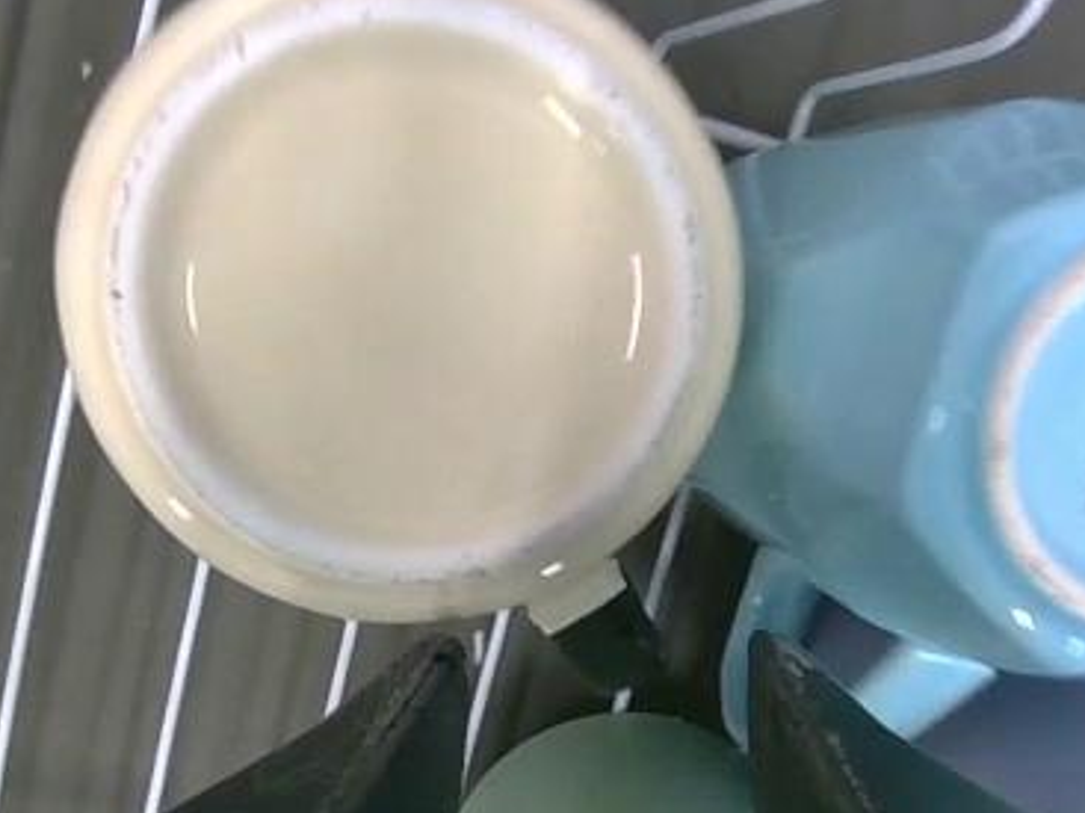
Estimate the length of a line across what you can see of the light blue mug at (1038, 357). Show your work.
True size ≈ 7.1 cm
Edge pixels: (1006, 103), (1079, 672)
Size in pixels = √((1079 - 1006)² + (672 - 103)²) = 574 px
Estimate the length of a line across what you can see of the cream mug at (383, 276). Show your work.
True size ≈ 8.0 cm
Edge pixels: (65, 196), (730, 365)
Size in pixels = √((730 - 65)² + (365 - 196)²) = 686 px
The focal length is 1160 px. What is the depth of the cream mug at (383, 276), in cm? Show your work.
Distance = focal length × true size / size in pixels = 1160 × 8.0 / 686 = 13.5 cm
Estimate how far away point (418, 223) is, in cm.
13.4
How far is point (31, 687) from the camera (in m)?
0.245
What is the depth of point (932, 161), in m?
0.142
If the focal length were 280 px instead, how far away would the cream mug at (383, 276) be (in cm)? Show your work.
Distance = focal length × true size / size in pixels = 280 × 8.0 / 686 = 3.3 cm
